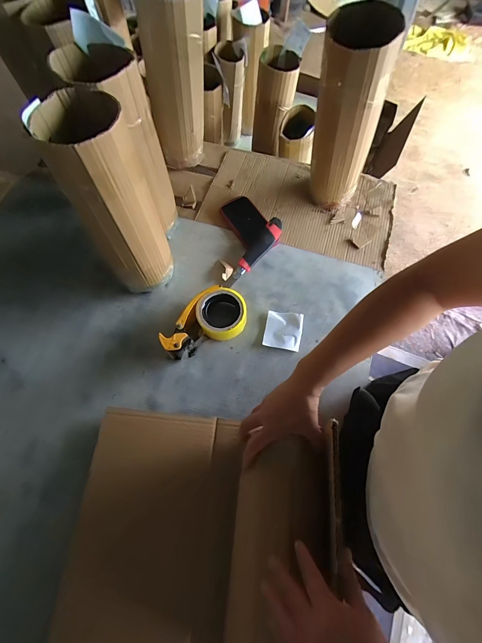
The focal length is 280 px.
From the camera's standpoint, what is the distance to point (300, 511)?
343 millimetres

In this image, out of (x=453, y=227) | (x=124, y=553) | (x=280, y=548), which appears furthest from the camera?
(x=453, y=227)

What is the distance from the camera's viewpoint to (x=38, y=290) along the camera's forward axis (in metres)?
0.596

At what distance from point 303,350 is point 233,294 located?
6.93 inches

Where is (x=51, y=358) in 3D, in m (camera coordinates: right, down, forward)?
(-0.367, 0.072, 0.548)

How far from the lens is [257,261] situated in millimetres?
621

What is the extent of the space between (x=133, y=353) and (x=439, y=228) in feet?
5.673

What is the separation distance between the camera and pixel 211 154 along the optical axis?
747 millimetres

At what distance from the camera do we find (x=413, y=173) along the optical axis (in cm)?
174.0

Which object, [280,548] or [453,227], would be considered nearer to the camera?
[280,548]

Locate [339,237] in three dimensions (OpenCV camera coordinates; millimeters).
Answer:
(225, -192, 644)

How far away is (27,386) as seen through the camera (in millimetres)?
531

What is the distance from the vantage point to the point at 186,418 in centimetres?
50.8

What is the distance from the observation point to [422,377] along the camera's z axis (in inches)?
12.92

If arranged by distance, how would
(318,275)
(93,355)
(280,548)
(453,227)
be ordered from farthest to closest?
(453,227) → (318,275) → (93,355) → (280,548)

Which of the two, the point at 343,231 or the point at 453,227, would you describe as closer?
the point at 343,231

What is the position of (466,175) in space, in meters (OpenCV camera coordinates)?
(1.292, -0.835, 1.617)

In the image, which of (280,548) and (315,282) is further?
(315,282)

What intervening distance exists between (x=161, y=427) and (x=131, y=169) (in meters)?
0.407

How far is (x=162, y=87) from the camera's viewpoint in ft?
1.802

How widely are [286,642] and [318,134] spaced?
0.720m

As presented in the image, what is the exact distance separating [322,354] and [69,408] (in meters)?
0.461

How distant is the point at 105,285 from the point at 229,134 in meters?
0.874
